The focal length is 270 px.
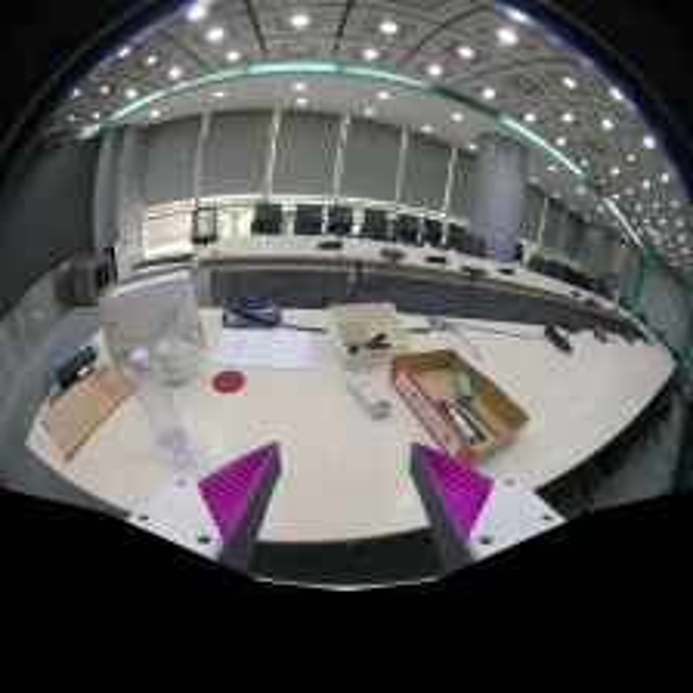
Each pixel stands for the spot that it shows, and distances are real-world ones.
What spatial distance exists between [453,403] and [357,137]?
5576 mm

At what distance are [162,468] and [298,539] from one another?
0.30m

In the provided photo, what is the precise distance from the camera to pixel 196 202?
395.1 centimetres

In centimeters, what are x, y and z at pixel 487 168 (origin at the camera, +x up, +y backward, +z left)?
(302.4, -340.2, -238.4)

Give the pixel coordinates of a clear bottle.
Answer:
[159,403]

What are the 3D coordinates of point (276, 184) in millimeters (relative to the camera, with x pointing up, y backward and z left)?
(3041, -4326, 1348)

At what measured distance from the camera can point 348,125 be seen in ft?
13.15

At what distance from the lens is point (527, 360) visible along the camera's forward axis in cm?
92.7

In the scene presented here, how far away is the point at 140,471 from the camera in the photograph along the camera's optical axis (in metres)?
0.36

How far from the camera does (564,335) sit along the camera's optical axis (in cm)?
121.1

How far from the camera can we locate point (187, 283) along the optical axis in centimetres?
62.9

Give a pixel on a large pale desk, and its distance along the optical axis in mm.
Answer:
(310, 419), 582 mm

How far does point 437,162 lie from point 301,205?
11.037 feet

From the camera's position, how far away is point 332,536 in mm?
353

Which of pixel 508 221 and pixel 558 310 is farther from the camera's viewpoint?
pixel 508 221

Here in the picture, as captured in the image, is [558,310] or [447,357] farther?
[558,310]

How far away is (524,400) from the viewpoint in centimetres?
70.2

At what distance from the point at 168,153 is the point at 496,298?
19.410ft

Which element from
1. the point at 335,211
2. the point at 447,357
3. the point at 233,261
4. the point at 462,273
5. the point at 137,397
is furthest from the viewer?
the point at 335,211

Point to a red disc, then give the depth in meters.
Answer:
(227,382), 0.647 meters
